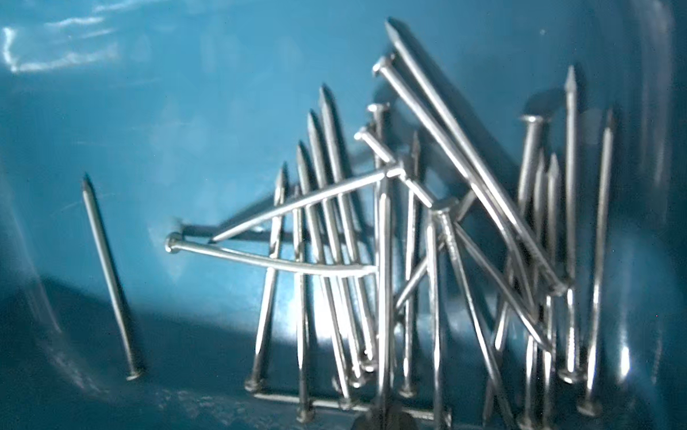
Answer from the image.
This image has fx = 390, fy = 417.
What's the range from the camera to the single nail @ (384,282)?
approximately 109 mm
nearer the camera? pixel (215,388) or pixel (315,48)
pixel (315,48)
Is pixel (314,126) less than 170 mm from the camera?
yep
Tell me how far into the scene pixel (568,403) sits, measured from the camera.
approximately 104 mm
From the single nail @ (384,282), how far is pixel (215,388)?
approximately 86 mm
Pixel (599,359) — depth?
approximately 98 mm
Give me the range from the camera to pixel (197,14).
approximately 109 mm
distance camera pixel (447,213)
approximately 98 mm
